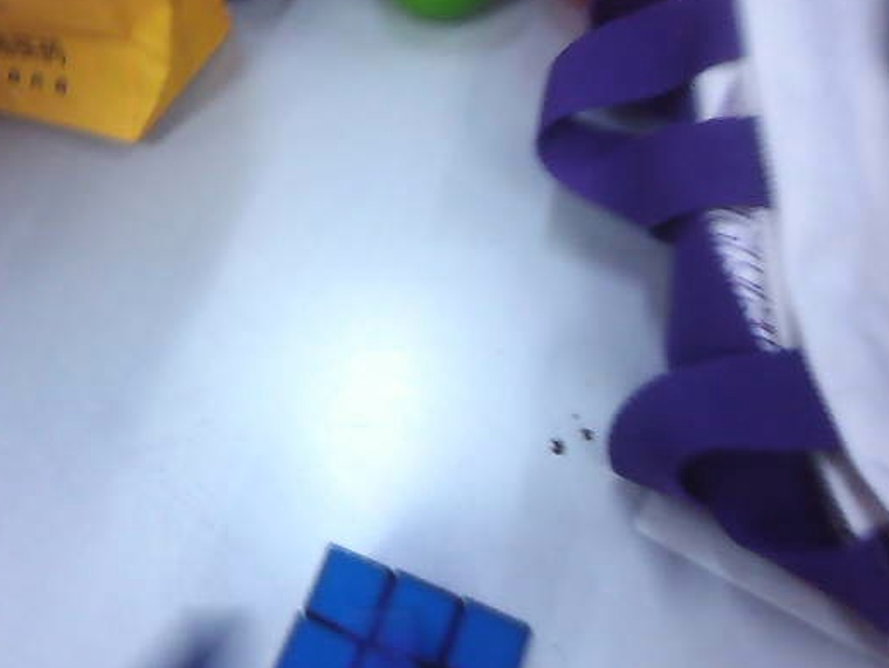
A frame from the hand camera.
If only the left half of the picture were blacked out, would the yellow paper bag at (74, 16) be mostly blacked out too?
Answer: yes
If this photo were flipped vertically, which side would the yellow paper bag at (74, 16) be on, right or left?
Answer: left
